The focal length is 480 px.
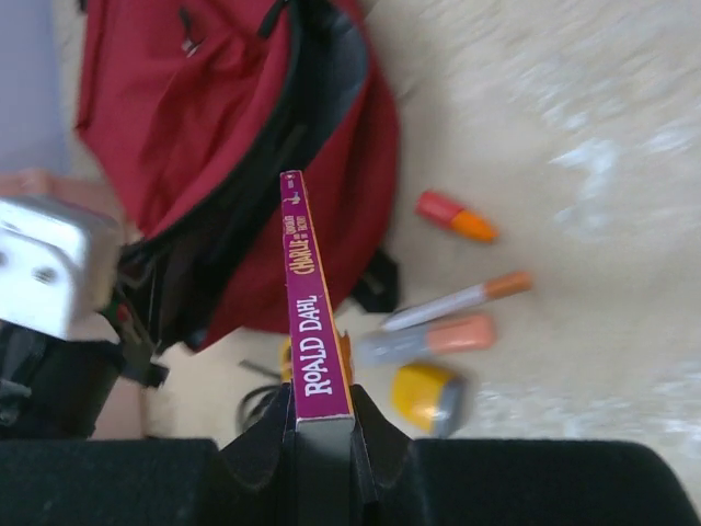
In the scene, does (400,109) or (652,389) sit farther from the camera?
(400,109)

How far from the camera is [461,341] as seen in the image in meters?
0.335

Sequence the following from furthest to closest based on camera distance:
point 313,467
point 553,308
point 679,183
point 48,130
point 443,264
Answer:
point 48,130 > point 443,264 > point 553,308 > point 679,183 > point 313,467

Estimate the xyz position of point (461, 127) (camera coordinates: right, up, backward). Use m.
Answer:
(0.077, 0.095, -0.336)

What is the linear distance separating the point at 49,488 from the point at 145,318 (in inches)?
11.57

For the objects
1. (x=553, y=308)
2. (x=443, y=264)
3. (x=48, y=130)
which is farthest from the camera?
(x=48, y=130)

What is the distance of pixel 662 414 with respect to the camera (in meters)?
0.276

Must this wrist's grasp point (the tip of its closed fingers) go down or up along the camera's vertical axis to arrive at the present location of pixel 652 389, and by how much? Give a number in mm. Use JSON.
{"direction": "down", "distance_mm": 35}

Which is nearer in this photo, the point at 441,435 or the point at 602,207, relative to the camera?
the point at 602,207

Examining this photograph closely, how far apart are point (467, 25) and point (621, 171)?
0.142 meters

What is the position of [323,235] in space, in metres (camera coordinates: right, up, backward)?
(-0.020, 0.020, -0.347)

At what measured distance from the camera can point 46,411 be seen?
0.702 ft

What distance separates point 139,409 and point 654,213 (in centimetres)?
65.0

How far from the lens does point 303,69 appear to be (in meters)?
0.332

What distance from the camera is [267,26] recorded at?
36.9 cm

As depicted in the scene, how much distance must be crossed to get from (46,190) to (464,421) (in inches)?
20.89

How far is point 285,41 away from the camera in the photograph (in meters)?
0.350

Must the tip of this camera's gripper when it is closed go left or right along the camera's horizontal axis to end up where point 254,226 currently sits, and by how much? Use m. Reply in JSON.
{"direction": "left", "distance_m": 0.063}

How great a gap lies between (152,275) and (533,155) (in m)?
0.259

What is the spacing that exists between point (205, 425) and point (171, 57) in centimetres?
41.8

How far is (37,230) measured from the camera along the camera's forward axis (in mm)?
165

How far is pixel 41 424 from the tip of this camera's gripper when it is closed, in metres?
0.156

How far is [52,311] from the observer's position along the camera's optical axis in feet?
0.561

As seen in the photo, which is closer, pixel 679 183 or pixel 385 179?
pixel 679 183

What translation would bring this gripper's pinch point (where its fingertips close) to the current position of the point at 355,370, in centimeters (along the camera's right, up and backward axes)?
(1.2, -5.7, -27.0)

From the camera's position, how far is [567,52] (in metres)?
0.290

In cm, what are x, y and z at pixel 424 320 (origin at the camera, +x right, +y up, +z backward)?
(5.5, -4.3, -36.0)
